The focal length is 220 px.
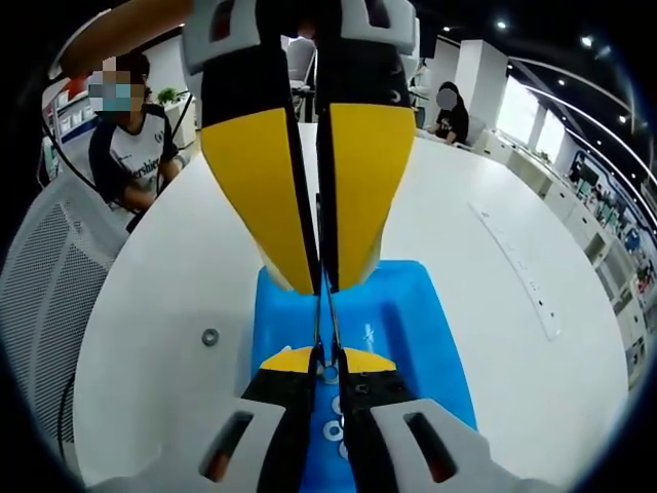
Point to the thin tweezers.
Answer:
(325,316)

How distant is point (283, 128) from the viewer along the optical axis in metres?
0.041

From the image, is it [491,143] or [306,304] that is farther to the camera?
[491,143]

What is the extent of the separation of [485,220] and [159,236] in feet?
1.699

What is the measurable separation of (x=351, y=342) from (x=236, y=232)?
17.6 cm

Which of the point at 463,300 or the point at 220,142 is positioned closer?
the point at 220,142

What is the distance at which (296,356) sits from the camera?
9.1cm

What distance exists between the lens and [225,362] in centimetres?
13.8

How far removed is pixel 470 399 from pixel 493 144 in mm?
3576

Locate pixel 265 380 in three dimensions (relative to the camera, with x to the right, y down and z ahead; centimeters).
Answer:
(-2.5, 5.0, 7.1)

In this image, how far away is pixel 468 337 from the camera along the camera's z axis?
170 mm

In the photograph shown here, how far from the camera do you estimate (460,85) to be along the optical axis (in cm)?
260.1

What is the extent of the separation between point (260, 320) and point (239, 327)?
2.23 inches

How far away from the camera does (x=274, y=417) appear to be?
2.02 inches

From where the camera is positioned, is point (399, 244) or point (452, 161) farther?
point (452, 161)

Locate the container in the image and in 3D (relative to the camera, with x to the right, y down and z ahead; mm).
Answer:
(414,308), at (65, 45, 157)

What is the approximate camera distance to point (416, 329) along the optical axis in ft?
0.492

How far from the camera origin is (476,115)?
8.852ft

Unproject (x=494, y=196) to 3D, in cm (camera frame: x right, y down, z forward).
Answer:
(40.1, -13.3, 41.1)
